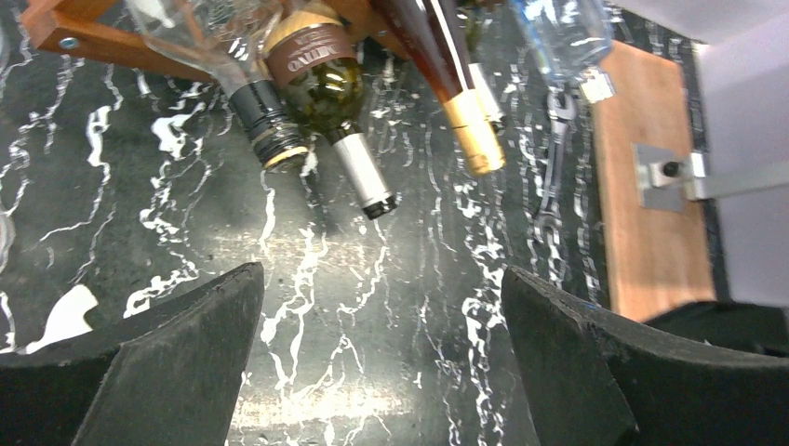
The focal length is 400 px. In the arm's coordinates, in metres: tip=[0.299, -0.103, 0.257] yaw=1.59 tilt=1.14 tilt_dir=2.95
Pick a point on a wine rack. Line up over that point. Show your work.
Wine rack: at (64, 28)
Going straight down, the gripper lands at: (273, 297)
Offset right in the picture ≈ -0.130 m
Offset up in the picture ≈ 0.116 m
Picture right, in the arm's axes = (cos(yaw), sin(yaw)) = (cos(1.59), sin(1.59)) = (-0.019, 1.000)
Picture up, in the arm's axes = (-sin(yaw), cos(yaw)) = (-1.000, -0.019)
Move = offset right · picture right + offset up · picture up = -0.130 · (-0.019, 1.000) + 0.116 · (-1.000, -0.019) = (-0.114, -0.132) m
Goal = tip + move = (0.299, -0.103) + (-0.114, -0.132) = (0.185, -0.235) m
Length of the move = √((-0.114)² + (-0.132)²) = 0.174 m
Lined up before the move (within 0.02 m)? 0.174 ≥ 0.02, so no
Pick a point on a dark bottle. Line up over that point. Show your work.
Dark bottle: at (311, 55)
Going straight down, the gripper lands at: (273, 297)
Offset right in the picture ≈ -0.003 m
Offset up in the picture ≈ 0.171 m
Picture right, in the arm's axes = (cos(yaw), sin(yaw)) = (cos(1.59), sin(1.59)) = (-0.019, 1.000)
Picture up, in the arm's axes = (-sin(yaw), cos(yaw)) = (-1.000, -0.019)
Move = offset right · picture right + offset up · picture up = -0.003 · (-0.019, 1.000) + 0.171 · (-1.000, -0.019) = (-0.171, -0.006) m
Goal = tip + move = (0.299, -0.103) + (-0.171, -0.006) = (0.128, -0.109) m
Length of the move = √((-0.171)² + (-0.006)²) = 0.171 m
Lined up before the move (within 0.02 m)? 0.171 ≥ 0.02, so no
